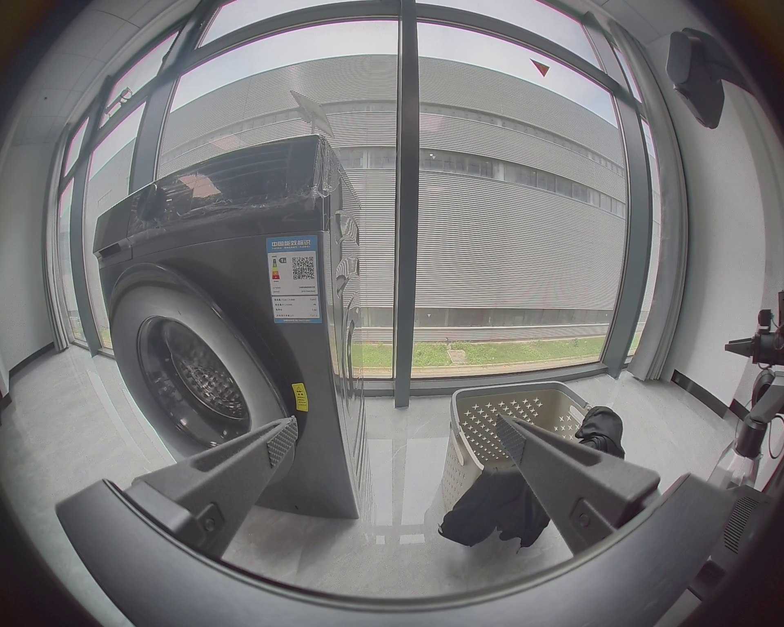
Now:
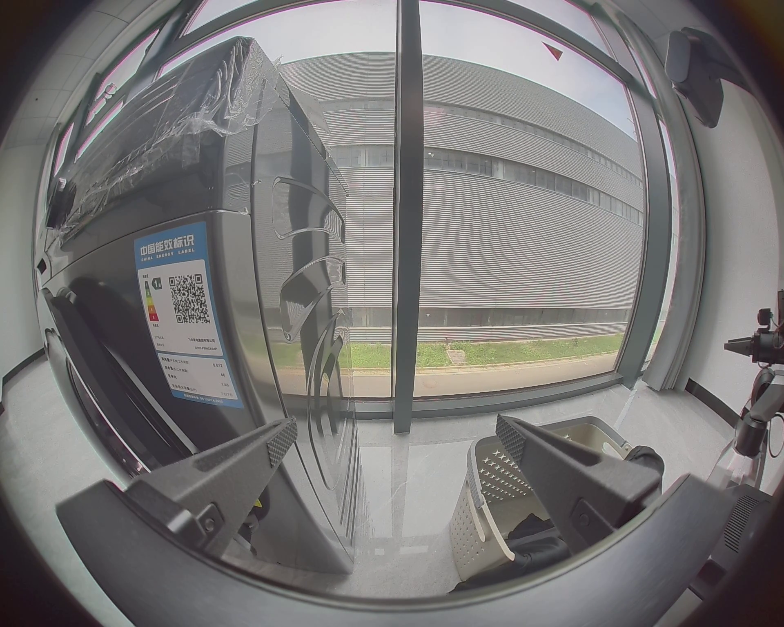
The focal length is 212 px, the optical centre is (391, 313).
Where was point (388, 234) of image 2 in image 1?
[390, 236]
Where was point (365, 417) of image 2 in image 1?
[370, 396]
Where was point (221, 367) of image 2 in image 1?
[313, 300]
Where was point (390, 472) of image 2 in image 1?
[391, 437]
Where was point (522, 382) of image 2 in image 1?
[509, 367]
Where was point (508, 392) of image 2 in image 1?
[497, 376]
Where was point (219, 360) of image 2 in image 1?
[313, 297]
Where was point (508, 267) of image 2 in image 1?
[493, 265]
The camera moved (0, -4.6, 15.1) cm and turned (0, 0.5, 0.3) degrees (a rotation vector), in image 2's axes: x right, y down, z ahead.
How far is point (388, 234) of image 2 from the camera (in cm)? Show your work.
Match in image 1: (390, 236)
Lens distortion: small
Without the rotation = (390, 236) rotated by (0, -0.5, -0.3) degrees = (388, 236)
Parallax in y = 236 - 234 = 2 px, too small to triangulate
Estimated depth: about 69.5 cm
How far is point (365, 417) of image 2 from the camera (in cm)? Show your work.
Match in image 1: (370, 396)
Lens distortion: too large to triangulate
Estimated depth: about 85.3 cm
